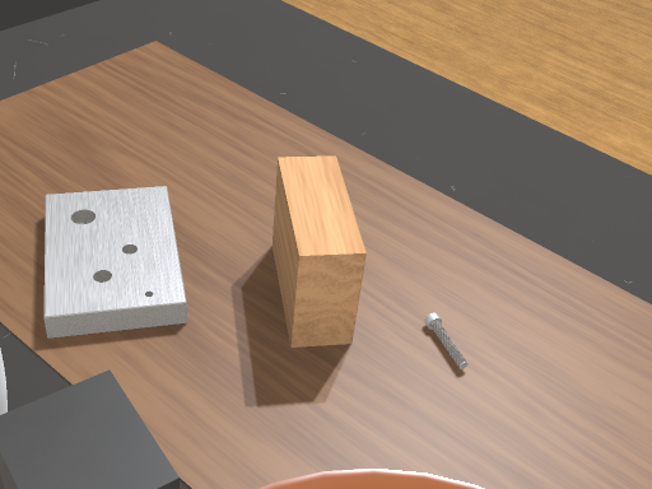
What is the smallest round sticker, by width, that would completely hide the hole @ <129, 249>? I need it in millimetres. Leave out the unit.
8
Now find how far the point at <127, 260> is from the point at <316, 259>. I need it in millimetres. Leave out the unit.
108
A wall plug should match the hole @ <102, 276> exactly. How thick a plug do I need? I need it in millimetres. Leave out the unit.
9
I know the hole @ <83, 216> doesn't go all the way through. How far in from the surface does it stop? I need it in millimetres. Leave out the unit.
7
